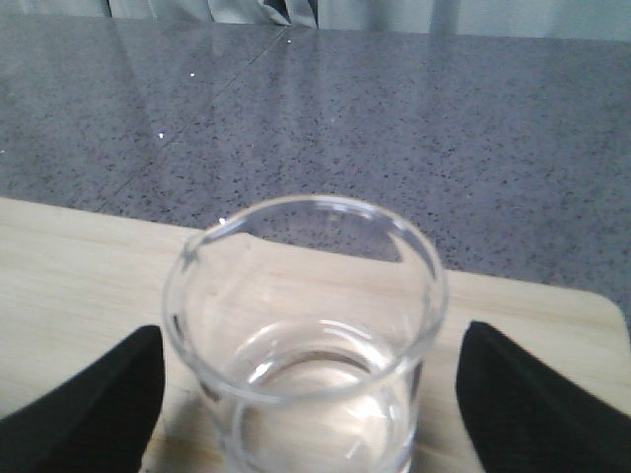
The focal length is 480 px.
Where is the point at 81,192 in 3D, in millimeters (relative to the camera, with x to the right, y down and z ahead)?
(-124, -18, 254)

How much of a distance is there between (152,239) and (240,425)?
0.091 m

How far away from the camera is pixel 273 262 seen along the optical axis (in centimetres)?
17.9

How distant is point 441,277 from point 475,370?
0.072m

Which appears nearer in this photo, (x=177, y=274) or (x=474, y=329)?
(x=474, y=329)

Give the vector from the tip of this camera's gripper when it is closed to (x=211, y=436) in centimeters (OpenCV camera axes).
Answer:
(-2.9, 2.3, 0.9)

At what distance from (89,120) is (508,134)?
0.876 ft

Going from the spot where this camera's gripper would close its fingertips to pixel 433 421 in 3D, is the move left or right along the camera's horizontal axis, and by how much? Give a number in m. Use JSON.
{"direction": "right", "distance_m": 0.029}

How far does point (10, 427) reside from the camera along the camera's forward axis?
7.4 cm

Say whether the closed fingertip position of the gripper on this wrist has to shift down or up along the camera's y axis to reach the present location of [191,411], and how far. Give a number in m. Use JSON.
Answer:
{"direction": "down", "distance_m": 0.018}

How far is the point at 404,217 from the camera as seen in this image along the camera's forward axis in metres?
0.228

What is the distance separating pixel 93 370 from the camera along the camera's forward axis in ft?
0.299

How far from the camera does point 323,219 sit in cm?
22.9

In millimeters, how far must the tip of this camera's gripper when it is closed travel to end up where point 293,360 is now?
30

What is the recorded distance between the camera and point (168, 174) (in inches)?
10.47

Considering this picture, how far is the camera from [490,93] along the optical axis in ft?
1.104

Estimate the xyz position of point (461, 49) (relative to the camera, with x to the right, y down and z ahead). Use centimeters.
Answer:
(12.0, -14.8, 40.7)

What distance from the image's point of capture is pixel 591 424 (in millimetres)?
74

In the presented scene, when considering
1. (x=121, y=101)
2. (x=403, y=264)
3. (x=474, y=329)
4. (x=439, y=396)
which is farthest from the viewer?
(x=121, y=101)

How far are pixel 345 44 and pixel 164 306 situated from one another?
1.098ft

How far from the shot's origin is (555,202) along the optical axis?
0.761ft

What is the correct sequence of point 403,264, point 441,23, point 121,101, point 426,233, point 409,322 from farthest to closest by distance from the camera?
point 441,23 > point 121,101 > point 426,233 > point 403,264 > point 409,322

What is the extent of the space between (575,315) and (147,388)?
128 millimetres

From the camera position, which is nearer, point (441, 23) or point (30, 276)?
point (30, 276)

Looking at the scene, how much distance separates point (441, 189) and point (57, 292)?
0.176 meters

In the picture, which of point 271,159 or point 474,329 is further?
point 271,159

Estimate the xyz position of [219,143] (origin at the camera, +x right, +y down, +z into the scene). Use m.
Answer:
(-0.060, -0.050, 0.293)
